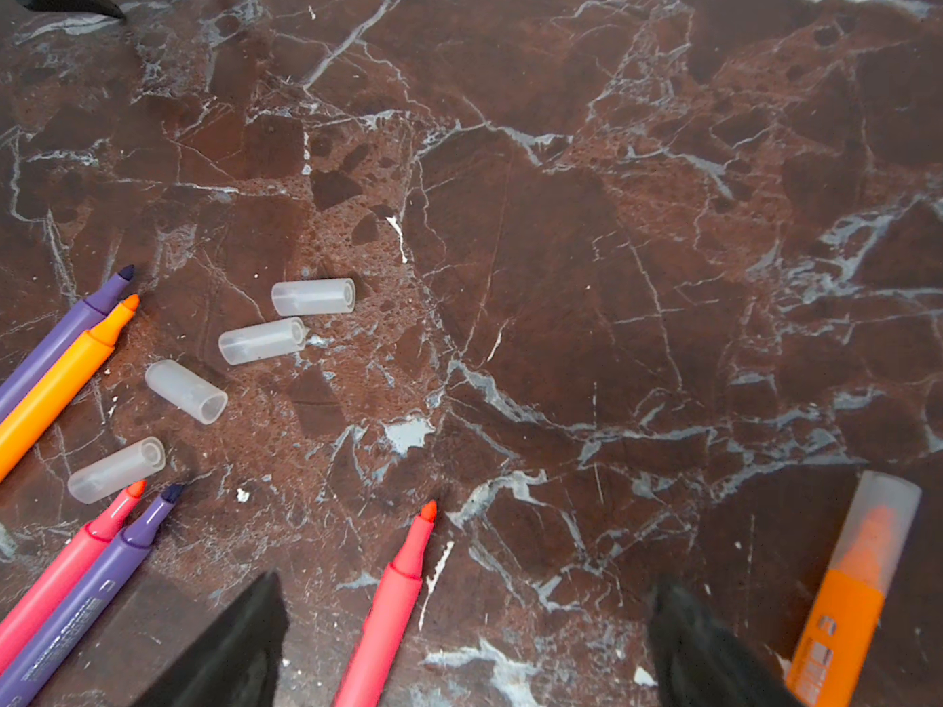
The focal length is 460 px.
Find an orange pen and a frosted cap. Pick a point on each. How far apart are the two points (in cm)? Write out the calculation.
Orange pen: at (22, 428), depth ≈ 22.0 cm
Frosted cap: at (171, 381), depth ≈ 21.1 cm
Offset across the image ≈ 8.0 cm
Depth offset = 22.0 - 21.1 = 0.9 cm
Total distance = √(offset across the image² + depth offset²) = √(8.0² + 0.9²) = 8.1 cm
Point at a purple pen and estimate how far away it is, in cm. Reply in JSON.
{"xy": [93, 307], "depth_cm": 23.5}
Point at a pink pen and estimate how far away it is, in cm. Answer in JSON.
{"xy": [35, 609], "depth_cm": 19.0}
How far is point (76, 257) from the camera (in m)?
0.26
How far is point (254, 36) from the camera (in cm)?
29.3
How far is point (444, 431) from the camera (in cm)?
19.7
